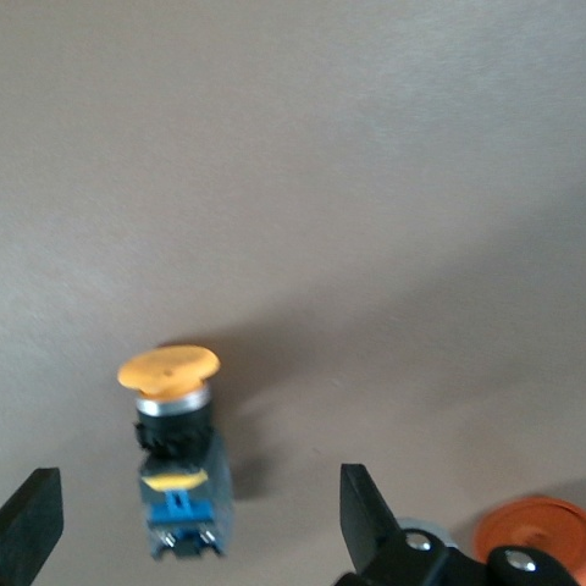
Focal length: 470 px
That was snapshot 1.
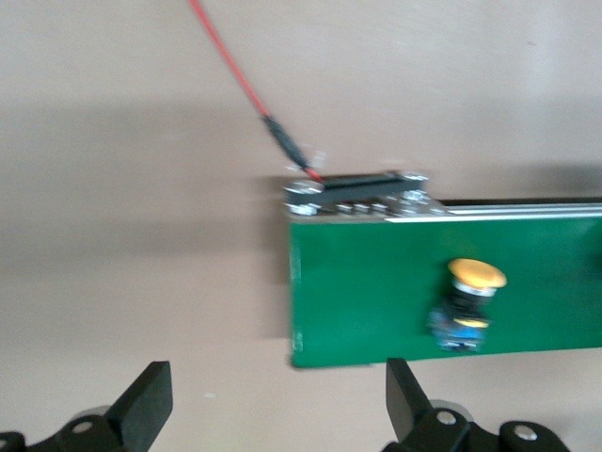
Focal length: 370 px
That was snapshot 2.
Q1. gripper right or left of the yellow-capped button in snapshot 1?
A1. right

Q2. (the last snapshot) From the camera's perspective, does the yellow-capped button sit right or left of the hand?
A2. right

